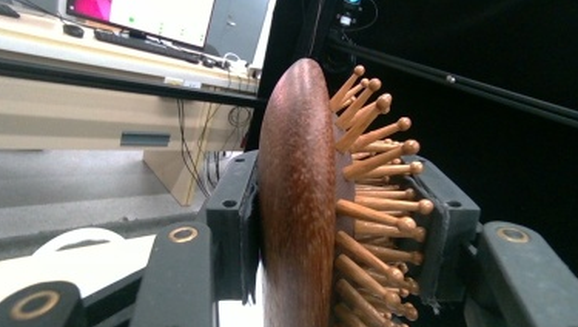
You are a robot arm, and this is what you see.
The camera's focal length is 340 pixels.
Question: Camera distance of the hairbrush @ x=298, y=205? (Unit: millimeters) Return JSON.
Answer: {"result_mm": 74}

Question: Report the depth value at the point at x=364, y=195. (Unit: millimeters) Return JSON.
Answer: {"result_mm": 99}

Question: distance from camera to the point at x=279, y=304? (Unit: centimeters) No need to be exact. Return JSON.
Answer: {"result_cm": 8}

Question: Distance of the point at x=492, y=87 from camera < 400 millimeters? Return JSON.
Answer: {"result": false}

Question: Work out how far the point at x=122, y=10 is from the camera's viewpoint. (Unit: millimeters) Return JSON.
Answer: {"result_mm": 1484}

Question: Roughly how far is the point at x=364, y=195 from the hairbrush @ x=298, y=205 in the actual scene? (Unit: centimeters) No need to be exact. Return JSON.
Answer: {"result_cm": 3}

